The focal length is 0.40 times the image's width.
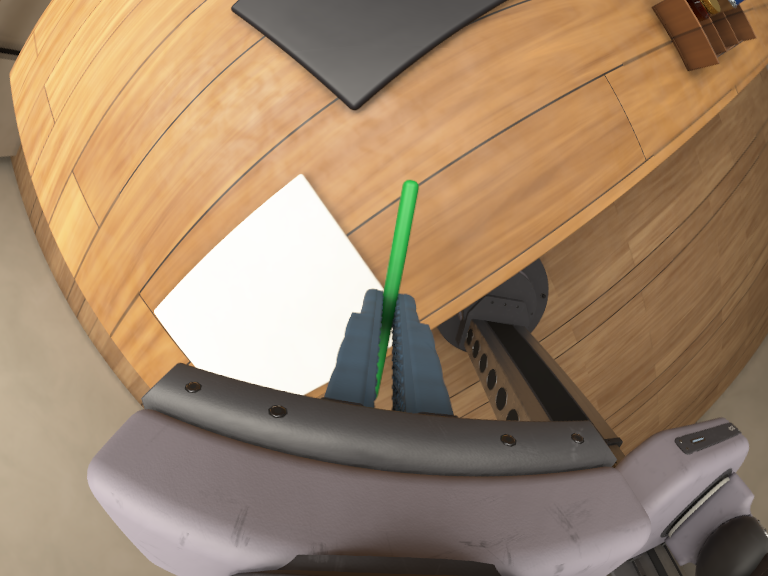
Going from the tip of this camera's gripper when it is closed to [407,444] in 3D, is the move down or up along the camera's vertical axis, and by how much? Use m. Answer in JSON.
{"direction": "down", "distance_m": 0.022}

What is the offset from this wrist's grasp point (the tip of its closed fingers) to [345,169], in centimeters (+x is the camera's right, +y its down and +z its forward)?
(-4.7, -14.9, 12.6)

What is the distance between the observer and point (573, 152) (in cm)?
31.8

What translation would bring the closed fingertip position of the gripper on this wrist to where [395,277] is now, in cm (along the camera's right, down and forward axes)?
(0.5, -2.0, -1.6)

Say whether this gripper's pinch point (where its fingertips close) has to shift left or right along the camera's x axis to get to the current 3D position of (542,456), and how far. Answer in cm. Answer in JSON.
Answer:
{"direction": "right", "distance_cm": 3.8}

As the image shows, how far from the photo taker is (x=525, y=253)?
36.1 cm

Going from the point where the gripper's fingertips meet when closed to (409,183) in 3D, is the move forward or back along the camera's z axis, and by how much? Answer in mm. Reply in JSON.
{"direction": "back", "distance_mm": 33}

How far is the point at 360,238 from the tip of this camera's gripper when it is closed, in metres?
0.170

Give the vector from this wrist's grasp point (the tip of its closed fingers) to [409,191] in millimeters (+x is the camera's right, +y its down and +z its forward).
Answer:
(12, -70, -32)

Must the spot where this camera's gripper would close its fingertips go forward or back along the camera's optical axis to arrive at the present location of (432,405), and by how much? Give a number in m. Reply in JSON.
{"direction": "back", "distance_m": 0.112}

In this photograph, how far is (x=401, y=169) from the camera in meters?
0.334

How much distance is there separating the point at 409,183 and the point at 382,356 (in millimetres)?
116

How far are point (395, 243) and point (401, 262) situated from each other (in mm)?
12

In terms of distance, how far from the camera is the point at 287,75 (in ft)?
0.974

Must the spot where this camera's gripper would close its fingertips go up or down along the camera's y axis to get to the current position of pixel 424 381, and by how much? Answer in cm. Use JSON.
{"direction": "down", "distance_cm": 2.1}

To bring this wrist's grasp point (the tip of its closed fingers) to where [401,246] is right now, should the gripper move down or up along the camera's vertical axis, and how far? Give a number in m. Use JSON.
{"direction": "up", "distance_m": 0.039}

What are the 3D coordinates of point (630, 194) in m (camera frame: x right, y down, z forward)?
(1.081, -0.410, 1.008)

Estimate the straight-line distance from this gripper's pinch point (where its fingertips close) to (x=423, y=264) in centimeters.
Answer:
17.1

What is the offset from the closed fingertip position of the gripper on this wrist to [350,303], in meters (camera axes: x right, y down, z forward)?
(-0.043, 0.005, 0.167)
